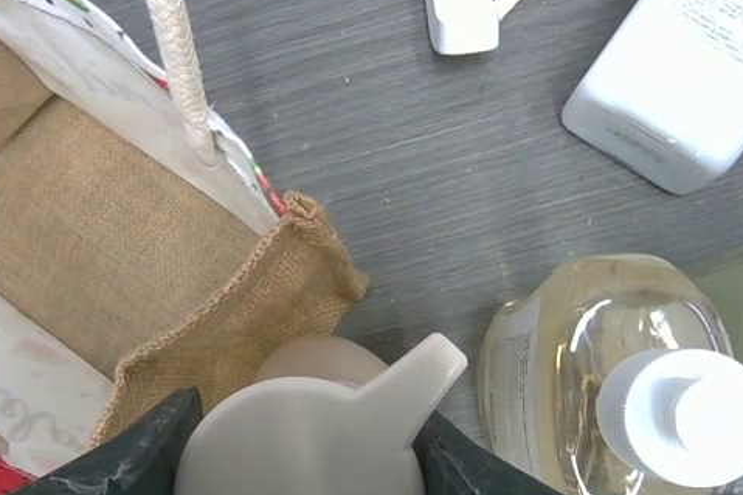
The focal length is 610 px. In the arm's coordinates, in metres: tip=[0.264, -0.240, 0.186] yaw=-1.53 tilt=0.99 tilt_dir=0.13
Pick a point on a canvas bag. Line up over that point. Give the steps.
Canvas bag: pixel (33, 190)
Where the gripper would land: (295, 409)
Gap right in the picture ≈ -0.179 m
Gap up in the picture ≈ 0.121 m
Picture right, in the arm's axes = (cos(yaw), sin(yaw)) = (cos(-1.53), sin(-1.53)) = (0.041, -0.999)
Picture up, in the arm's axes = (-sin(yaw), cos(yaw)) = (0.999, 0.041)
Move = gap right * picture right + gap up * picture up = -0.179 * (0.041, -0.999) + 0.121 * (0.999, 0.041) = (0.114, 0.184) m
New position = tip + move = (0.264, -0.240) + (0.114, 0.184) = (0.378, -0.056) m
Distance to move = sqrt(0.114^2 + 0.184^2) = 0.216 m
Lined up to begin with (within 0.02 m)? 0.216 >= 0.02, so no
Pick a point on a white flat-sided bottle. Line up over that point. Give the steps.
White flat-sided bottle: pixel (701, 58)
Where the gripper would land: (295, 409)
Gap right in the picture ≈ 0.157 m
Gap up in the picture ≈ 0.151 m
Picture right, in the arm's axes = (cos(yaw), sin(yaw)) = (cos(-1.53), sin(-1.53)) = (0.041, -0.999)
Picture up, in the arm's axes = (-sin(yaw), cos(yaw)) = (0.999, 0.041)
Move = gap right * picture right + gap up * picture up = 0.157 * (0.041, -0.999) + 0.151 * (0.999, 0.041) = (0.157, -0.151) m
New position = tip + move = (0.264, -0.240) + (0.157, -0.151) = (0.421, -0.391) m
Distance to move = sqrt(0.157^2 + (-0.151)^2) = 0.218 m
Lined up to begin with (within 0.02 m)? 0.218 >= 0.02, so no
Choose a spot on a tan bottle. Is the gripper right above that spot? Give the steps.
Tan bottle: pixel (616, 394)
Where the gripper would land: (295, 409)
Gap right in the picture ≈ 0.074 m
Gap up in the picture ≈ 0.005 m
Picture right, in the arm's axes = (cos(yaw), sin(yaw)) = (cos(-1.53), sin(-1.53)) = (0.041, -0.999)
Picture up, in the arm's axes = (-sin(yaw), cos(yaw)) = (0.999, 0.041)
Move = gap right * picture right + gap up * picture up = 0.074 * (0.041, -0.999) + 0.005 * (0.999, 0.041) = (0.008, -0.074) m
New position = tip + move = (0.264, -0.240) + (0.008, -0.074) = (0.272, -0.314) m
Distance to move = sqrt(0.008^2 + (-0.074)^2) = 0.074 m
Lined up (within 0.02 m)? 0.074 >= 0.02, so no
